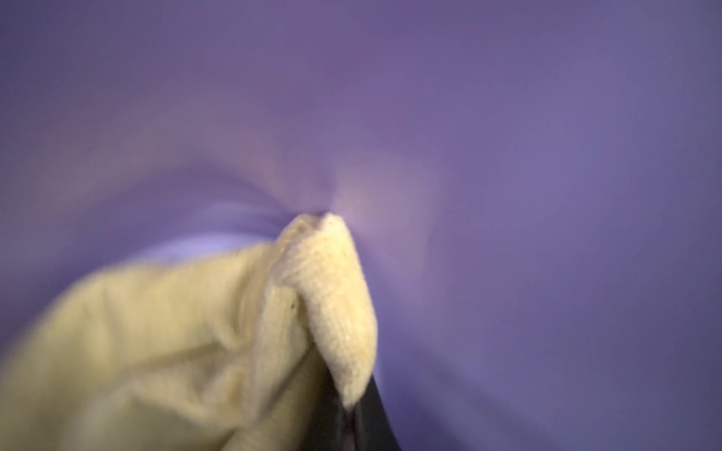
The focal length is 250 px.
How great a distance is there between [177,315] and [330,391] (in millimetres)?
58

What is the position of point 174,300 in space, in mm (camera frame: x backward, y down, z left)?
(-87, 25, 61)

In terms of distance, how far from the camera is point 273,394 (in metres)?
0.077

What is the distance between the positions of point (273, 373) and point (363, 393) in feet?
0.092

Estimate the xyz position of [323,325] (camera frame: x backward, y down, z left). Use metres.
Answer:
(-0.073, 0.028, 0.008)

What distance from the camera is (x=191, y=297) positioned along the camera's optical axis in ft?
0.285

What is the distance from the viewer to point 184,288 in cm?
8.7

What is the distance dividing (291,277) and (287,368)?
2.6 cm

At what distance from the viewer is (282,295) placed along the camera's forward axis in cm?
7.5

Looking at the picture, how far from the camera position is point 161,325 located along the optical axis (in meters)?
0.085

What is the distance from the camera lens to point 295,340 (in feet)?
0.251

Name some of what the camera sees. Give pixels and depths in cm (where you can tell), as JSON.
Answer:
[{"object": "purple inner wall", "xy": [507, 156]}, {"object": "pale yellow cloth", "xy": [194, 332], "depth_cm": 8.5}]

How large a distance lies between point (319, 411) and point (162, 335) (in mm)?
60

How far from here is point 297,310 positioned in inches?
2.99

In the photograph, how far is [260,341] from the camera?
77 mm
